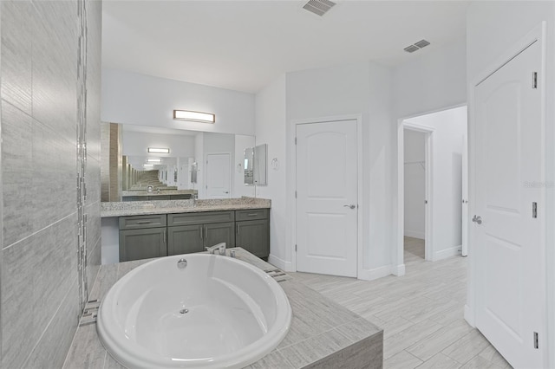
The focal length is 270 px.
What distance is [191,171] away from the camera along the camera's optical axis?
3.86 m

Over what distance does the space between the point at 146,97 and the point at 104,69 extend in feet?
1.73

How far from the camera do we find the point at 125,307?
161 cm

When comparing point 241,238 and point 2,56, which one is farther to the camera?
point 241,238

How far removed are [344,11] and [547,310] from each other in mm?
2432

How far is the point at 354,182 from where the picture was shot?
3281mm

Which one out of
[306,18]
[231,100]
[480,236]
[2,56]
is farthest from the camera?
[231,100]

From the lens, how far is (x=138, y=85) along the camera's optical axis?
3439mm

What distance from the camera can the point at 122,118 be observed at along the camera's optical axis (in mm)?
3350

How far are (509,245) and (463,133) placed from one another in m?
3.41

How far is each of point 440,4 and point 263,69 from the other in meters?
1.94

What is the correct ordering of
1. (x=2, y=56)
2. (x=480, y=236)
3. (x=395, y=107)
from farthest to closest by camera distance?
(x=395, y=107) → (x=480, y=236) → (x=2, y=56)

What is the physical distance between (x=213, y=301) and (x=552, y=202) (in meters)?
2.25

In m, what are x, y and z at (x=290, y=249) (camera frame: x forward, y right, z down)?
(3.52, 0.17, 0.84)

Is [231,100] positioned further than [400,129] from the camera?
Yes

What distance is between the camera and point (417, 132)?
18.4 feet

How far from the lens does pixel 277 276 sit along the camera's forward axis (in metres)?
1.79

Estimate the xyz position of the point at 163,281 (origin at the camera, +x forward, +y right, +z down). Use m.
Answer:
(2.15, -0.91, 0.78)

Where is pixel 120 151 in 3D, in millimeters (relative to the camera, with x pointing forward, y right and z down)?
(3316, -1930, -409)

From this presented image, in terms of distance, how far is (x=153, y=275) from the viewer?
6.75 ft

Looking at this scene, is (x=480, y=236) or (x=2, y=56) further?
(x=480, y=236)

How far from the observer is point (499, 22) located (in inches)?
70.4

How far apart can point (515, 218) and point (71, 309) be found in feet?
7.60
